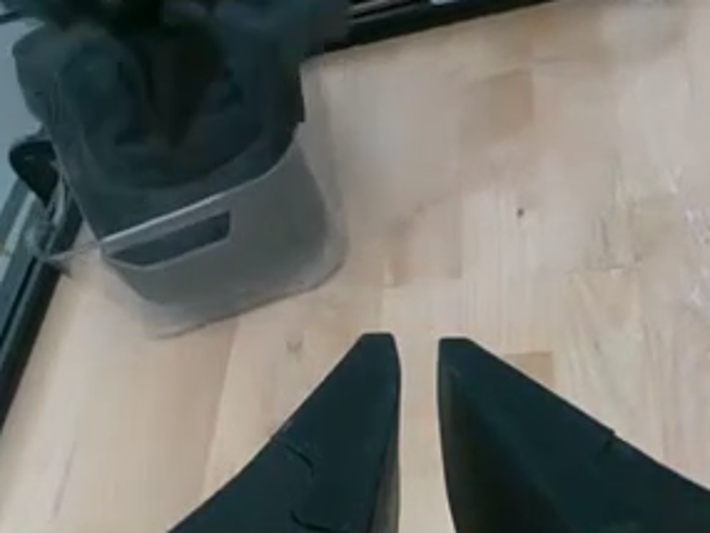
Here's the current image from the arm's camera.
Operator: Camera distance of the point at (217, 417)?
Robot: Around 47.2 centimeters.
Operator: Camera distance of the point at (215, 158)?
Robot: Around 47.3 centimeters.
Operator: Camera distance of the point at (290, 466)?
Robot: Around 7.0 centimeters.
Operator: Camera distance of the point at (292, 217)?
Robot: Around 46.2 centimeters.
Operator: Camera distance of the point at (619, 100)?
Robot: Around 50.5 centimeters.
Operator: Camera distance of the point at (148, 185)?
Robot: Around 48.2 centimeters.
